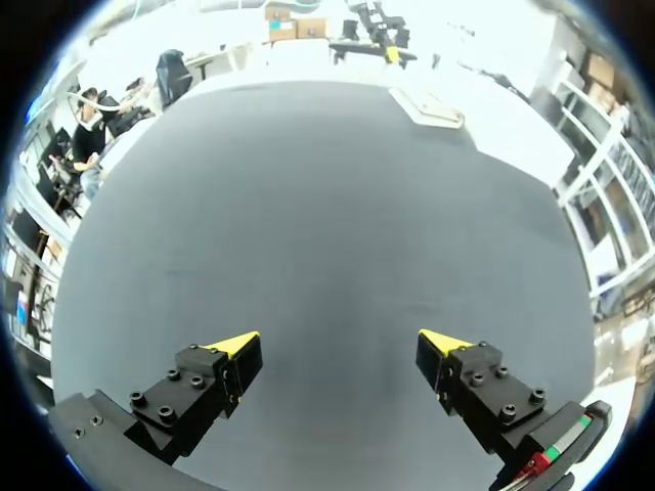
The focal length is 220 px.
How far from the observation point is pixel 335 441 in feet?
0.500

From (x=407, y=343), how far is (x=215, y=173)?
36.4 centimetres

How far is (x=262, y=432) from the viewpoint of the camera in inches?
5.92

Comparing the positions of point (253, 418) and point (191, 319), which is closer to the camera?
point (253, 418)

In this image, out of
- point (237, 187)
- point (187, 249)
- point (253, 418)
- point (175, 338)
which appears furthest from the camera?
point (237, 187)

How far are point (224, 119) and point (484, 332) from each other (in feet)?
2.074

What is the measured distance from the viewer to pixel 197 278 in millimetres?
217

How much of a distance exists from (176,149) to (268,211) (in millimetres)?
321

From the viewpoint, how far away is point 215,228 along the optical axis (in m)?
0.250

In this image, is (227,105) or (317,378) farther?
(227,105)

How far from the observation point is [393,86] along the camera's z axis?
1.784 ft

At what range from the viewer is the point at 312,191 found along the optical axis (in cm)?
28.4

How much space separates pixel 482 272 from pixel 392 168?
0.208 m

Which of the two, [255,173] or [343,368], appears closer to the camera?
[343,368]

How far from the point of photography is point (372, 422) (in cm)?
16.3

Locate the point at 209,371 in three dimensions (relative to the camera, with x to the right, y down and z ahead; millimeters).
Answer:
(-48, 43, 62)

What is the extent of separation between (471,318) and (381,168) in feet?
0.824

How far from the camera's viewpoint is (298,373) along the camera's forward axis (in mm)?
183

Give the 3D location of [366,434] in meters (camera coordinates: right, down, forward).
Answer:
(0.028, 0.175, 0.157)

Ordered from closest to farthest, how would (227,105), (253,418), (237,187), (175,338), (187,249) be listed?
(253,418)
(175,338)
(187,249)
(237,187)
(227,105)

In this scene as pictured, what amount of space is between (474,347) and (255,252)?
0.751 ft

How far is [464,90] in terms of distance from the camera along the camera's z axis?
40.4 cm

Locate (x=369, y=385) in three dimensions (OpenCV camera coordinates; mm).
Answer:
(31, 126, 182)
